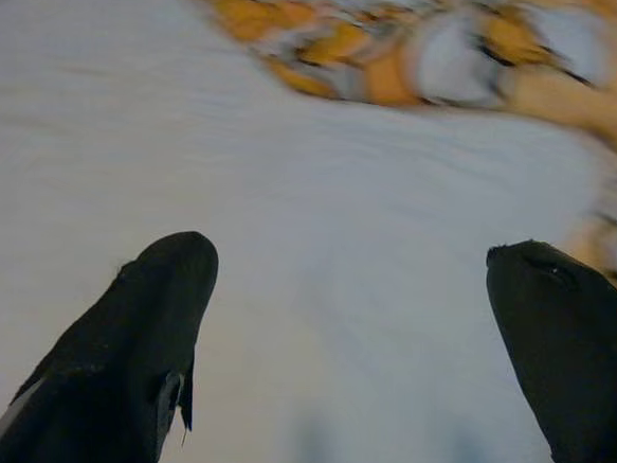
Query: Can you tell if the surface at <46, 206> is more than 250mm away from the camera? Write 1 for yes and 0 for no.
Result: 1
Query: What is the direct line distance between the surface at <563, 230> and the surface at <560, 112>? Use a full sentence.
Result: The surface at <563, 230> and the surface at <560, 112> sit about 141mm from each other.
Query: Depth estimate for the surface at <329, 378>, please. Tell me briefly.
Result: From the lens, the surface at <329, 378> is about 269mm away.
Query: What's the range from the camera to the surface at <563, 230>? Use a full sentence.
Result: The surface at <563, 230> has a depth from the camera of 318mm.
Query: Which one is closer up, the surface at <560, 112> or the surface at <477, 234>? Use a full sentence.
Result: Of the surface at <560, 112> and the surface at <477, 234>, the lower depth value goes to the surface at <477, 234>.
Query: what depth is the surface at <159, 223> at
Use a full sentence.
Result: The surface at <159, 223> has a depth from the camera of 371mm.
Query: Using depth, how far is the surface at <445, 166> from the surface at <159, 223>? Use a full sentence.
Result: distance from the surface at <445, 166> to the surface at <159, 223> is roughly 254mm
